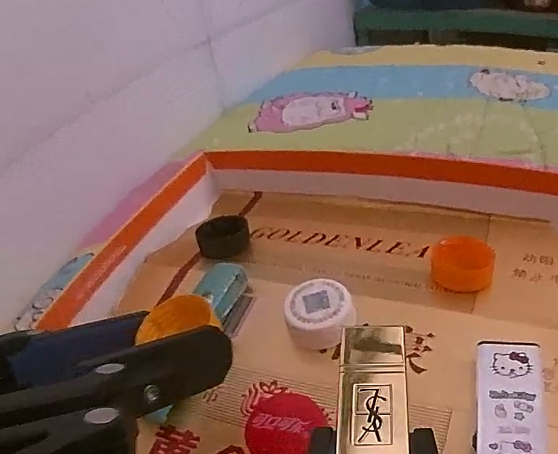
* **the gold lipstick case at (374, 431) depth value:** 0.103 m
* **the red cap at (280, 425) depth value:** 0.151 m
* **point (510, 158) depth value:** 0.304 m
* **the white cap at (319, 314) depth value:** 0.189 m
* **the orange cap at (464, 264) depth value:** 0.206 m
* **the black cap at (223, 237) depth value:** 0.267 m
